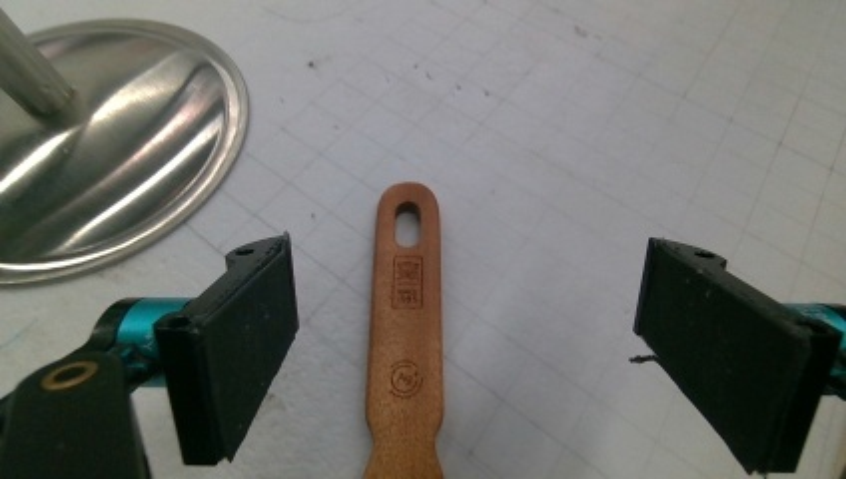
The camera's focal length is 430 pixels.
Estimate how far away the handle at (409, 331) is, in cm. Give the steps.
Actual size ≈ 2.5 cm
Opposite edges: (370, 331), (441, 331)
Apparent size = 441 - 370 = 71 px
Distance = focal length * actual size / apparent size = 430 * 2.5 / 71 = 15.1 cm
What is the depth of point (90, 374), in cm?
6.1
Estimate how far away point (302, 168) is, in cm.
19.0
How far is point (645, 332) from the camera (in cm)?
9.9
